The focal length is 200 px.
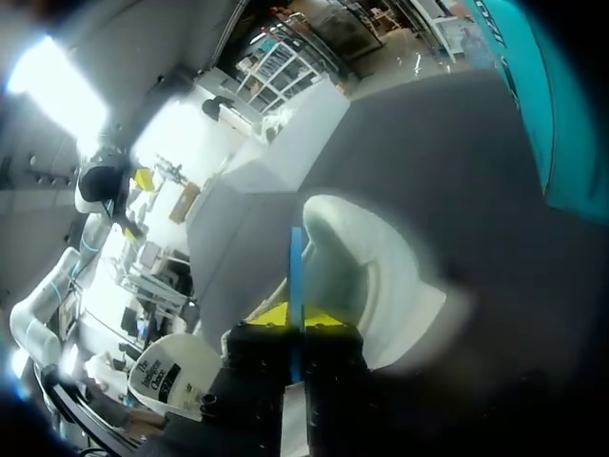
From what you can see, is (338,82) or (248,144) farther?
(338,82)

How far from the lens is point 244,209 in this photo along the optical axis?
1.905 feet

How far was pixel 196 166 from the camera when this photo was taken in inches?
154.65

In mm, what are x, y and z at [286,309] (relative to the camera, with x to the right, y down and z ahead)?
(-6, 39, 95)

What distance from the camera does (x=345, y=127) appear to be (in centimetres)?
37.7

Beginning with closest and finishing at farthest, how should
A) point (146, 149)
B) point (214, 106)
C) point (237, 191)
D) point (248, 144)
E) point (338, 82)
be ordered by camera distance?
point (248, 144) < point (237, 191) < point (338, 82) < point (146, 149) < point (214, 106)

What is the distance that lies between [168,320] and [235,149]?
434.8cm

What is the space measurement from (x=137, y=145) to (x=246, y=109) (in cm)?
279.0

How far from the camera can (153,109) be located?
3013mm

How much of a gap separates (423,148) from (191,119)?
4.974 m

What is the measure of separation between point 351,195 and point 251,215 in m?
0.309

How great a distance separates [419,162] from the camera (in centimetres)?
20.0

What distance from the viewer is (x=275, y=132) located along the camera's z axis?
538 millimetres

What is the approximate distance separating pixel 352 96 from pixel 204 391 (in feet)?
11.292

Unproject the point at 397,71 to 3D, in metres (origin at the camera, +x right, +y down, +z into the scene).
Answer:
(1.438, -2.314, 1.964)

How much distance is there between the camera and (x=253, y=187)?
534 mm

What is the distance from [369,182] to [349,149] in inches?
4.28

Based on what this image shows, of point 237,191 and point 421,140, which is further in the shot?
point 237,191

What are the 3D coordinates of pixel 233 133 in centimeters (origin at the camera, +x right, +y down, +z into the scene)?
(-156.0, -233.8, 426.3)

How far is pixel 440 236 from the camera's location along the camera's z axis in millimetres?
148

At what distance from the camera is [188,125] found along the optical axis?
3.632 metres

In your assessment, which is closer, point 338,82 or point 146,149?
point 338,82

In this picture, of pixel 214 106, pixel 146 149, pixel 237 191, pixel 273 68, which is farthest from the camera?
pixel 214 106
